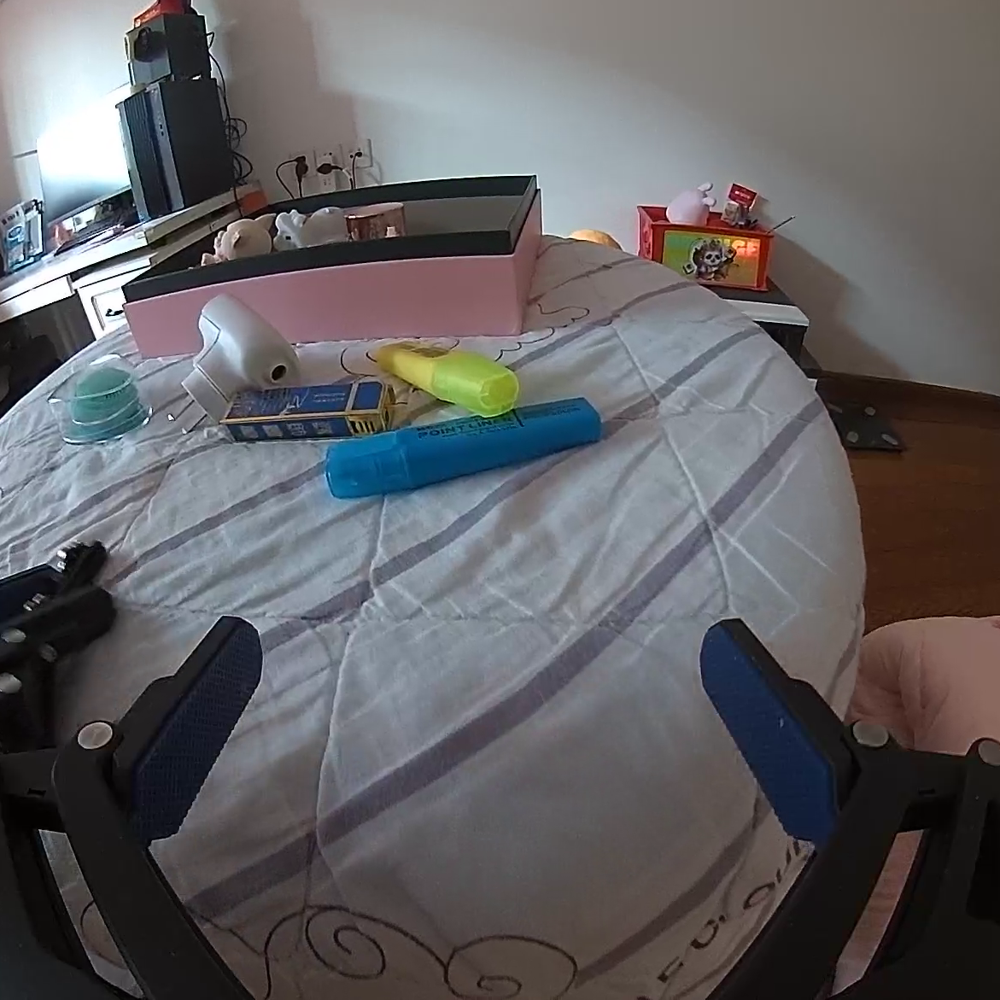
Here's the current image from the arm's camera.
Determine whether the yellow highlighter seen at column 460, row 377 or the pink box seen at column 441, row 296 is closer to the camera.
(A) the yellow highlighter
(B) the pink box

A

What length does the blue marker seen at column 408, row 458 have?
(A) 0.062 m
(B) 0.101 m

B

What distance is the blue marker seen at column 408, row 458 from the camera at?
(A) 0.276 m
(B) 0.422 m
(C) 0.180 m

C

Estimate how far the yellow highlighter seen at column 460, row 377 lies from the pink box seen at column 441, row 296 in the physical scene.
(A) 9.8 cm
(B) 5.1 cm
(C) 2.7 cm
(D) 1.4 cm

A

